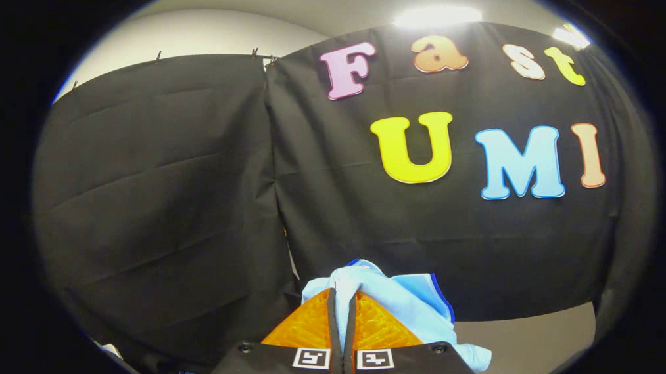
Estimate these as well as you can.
Can you tell me whether point (196,120) or point (526,142) is closer to the camera?
A) point (196,120) B) point (526,142)
Answer:
B
Can you tell me whether point (333,245) or the black cloth wall at (184,191) is closer to the camera?
A) point (333,245) B) the black cloth wall at (184,191)
Answer:
B
Can you tell me whether point (477,193) or point (350,150) is closer to the camera?
A) point (350,150) B) point (477,193)
Answer:
B
What is the direct line distance between point (526,142) and the black cloth wall at (184,191)?
A) 134 cm B) 250 cm C) 72 cm
Answer:
A
